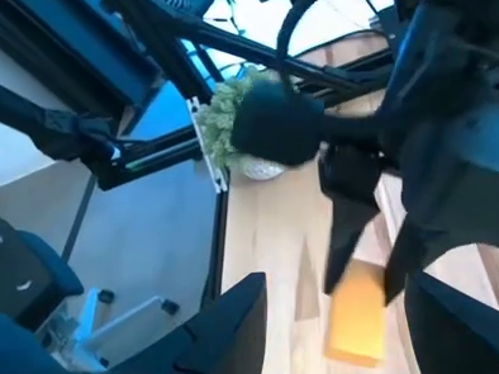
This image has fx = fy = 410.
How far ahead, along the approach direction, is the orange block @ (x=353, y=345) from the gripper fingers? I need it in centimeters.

8.0

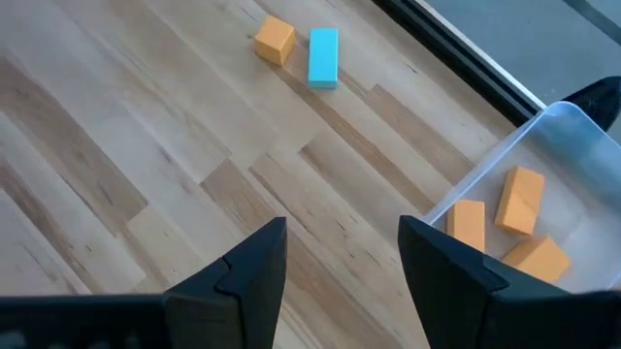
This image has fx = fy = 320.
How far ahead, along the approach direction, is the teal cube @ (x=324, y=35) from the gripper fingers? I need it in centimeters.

26.2

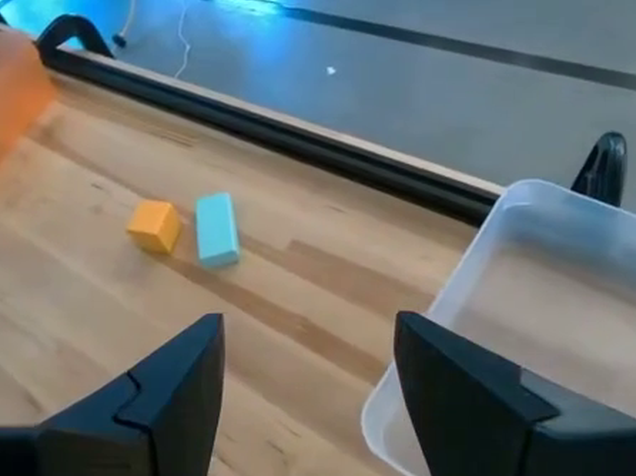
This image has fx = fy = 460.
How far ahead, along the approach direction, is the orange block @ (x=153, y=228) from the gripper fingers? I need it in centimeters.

25.1

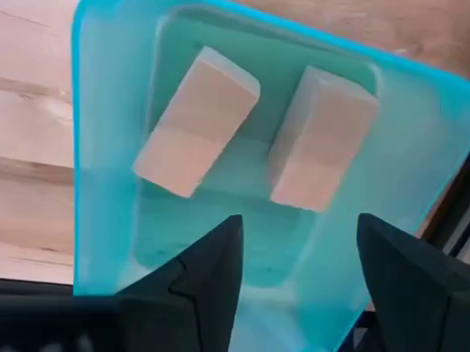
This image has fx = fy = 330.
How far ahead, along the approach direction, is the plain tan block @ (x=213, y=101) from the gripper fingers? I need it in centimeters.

3.8

